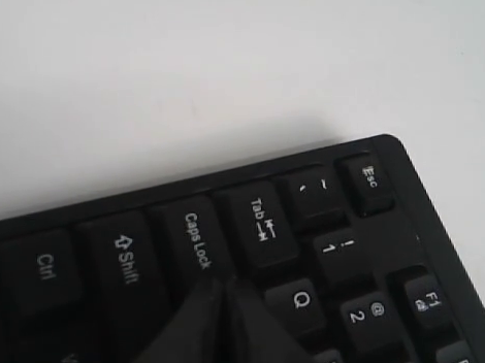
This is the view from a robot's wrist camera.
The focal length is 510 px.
Prompt: The keyboard seen at (47, 300): nearer than 1.9 centimetres to the end effector's fingertips?
Response: No

